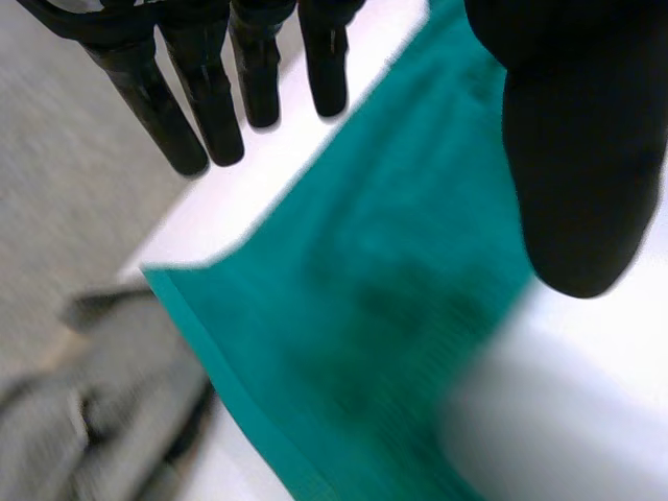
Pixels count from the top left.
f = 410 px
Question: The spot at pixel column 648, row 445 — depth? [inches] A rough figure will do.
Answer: 7

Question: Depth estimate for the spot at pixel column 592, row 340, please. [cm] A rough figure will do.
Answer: 22

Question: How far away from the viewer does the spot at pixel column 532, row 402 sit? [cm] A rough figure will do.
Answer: 21

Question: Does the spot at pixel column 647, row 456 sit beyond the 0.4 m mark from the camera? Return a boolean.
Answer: false

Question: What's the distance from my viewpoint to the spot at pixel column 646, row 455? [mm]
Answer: 184

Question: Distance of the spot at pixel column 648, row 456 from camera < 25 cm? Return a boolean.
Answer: true

